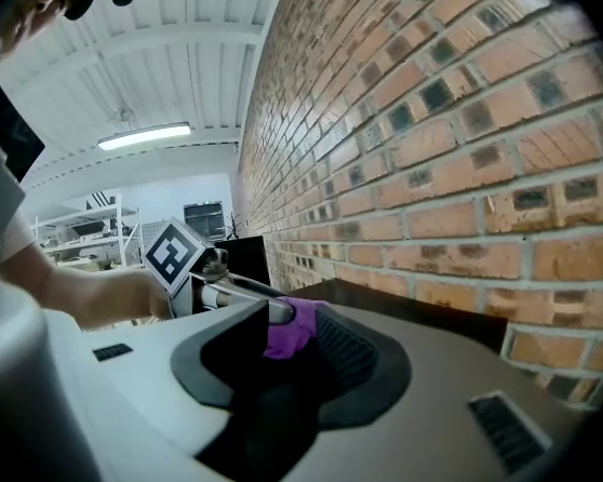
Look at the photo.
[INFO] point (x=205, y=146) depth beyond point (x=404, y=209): 80.1 inches
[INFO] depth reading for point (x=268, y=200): 42.3 inches
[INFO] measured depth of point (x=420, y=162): 8.3 inches
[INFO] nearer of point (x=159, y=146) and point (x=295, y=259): Point (x=295, y=259)
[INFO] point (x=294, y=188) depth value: 26.0 inches
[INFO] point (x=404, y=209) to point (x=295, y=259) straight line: 23.5 inches
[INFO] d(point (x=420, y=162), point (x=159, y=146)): 131.3 inches
